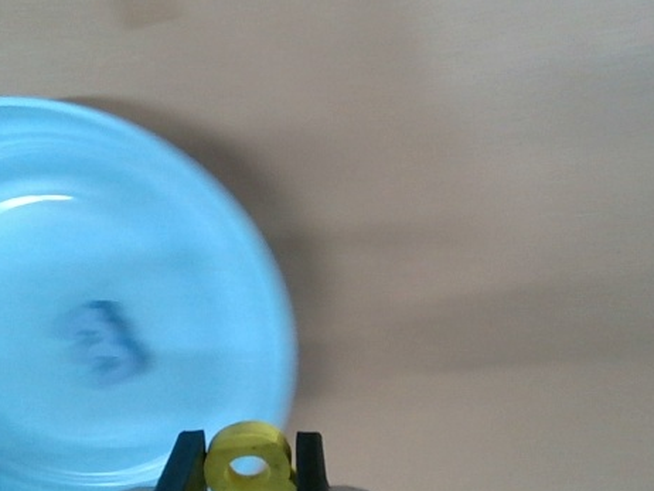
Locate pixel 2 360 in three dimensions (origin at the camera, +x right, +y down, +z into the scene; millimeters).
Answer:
(-146, 51, 234)

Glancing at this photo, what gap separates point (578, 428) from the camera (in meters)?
0.26

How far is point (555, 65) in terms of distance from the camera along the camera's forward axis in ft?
0.69

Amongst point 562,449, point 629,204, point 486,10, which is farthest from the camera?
point 562,449

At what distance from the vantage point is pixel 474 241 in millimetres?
229

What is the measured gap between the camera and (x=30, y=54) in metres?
0.20

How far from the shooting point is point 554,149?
0.22 metres

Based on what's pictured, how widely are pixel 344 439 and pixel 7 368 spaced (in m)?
0.16

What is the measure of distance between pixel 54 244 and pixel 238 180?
8.2 centimetres

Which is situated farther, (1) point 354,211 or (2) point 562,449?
(2) point 562,449

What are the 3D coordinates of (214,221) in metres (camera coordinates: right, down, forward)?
(-0.044, -0.009, 0.210)

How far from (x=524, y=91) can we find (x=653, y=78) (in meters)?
0.05

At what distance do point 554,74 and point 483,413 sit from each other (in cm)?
14.6

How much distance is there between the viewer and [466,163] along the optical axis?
8.68 inches

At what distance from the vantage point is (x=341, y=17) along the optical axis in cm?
20.4

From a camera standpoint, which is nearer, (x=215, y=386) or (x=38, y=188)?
(x=38, y=188)

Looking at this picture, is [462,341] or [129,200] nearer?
[129,200]

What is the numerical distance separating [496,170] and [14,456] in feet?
0.82

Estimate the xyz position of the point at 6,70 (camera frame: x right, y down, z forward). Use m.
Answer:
(-0.125, -0.069, 0.205)

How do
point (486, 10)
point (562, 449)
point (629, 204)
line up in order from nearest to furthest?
1. point (486, 10)
2. point (629, 204)
3. point (562, 449)

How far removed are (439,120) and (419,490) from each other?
0.17 metres

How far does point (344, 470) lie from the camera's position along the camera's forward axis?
25.9cm

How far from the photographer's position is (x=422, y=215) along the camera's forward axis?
22.6 cm
